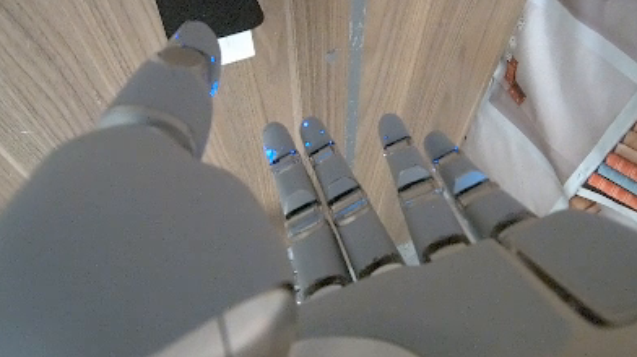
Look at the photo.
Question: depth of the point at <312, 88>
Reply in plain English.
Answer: The distance from the camera to the point at <312, 88> is 0.436 m.

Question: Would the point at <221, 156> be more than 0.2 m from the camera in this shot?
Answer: Yep.

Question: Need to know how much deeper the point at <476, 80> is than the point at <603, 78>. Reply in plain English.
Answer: The extra depth of the point at <476, 80> over the point at <603, 78> is 0.143 m.

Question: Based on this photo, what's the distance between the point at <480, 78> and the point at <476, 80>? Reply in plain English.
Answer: The segment joining the point at <480, 78> and the point at <476, 80> has a length of 0.006 m.

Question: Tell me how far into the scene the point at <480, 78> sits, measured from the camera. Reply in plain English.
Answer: The point at <480, 78> appears at a camera distance of 0.566 m.

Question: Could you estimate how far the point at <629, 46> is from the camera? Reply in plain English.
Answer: The depth of the point at <629, 46> is 0.385 m.

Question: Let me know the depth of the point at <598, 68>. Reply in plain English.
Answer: The distance between the lens and the point at <598, 68> is 0.424 m.

